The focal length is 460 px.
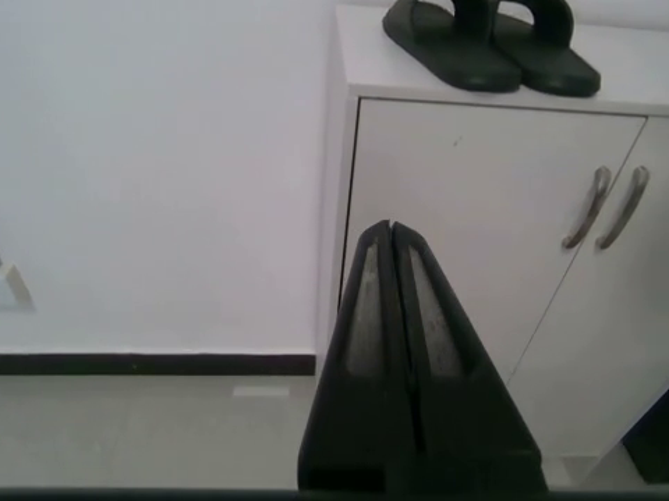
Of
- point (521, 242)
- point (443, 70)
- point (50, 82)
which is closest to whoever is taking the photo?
point (443, 70)

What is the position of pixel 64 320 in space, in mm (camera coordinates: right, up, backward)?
(-437, -114, -747)

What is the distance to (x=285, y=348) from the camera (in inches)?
32.29

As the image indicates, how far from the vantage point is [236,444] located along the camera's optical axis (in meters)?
0.766

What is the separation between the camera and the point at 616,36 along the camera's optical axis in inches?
18.47

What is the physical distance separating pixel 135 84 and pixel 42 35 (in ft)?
0.317

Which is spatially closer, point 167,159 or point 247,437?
point 167,159

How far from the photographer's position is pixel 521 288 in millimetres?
426

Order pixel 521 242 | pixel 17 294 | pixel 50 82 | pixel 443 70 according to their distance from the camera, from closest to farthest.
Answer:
1. pixel 443 70
2. pixel 521 242
3. pixel 50 82
4. pixel 17 294

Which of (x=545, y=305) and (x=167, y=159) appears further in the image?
(x=167, y=159)

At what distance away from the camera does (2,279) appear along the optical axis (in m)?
0.662

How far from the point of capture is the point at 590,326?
474 mm

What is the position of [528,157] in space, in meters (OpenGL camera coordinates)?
(0.146, 0.069, -0.333)

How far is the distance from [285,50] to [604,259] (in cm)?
39.5

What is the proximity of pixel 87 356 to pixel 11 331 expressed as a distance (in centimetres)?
12.0

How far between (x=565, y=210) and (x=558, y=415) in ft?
1.217

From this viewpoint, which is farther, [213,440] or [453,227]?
[213,440]

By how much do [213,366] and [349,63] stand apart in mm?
657

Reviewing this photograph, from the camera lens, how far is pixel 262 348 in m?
0.817

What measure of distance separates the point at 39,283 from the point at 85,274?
74 mm

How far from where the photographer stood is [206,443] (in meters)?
0.764

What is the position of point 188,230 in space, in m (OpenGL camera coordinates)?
(-0.204, 0.028, -0.647)

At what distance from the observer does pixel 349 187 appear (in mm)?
334
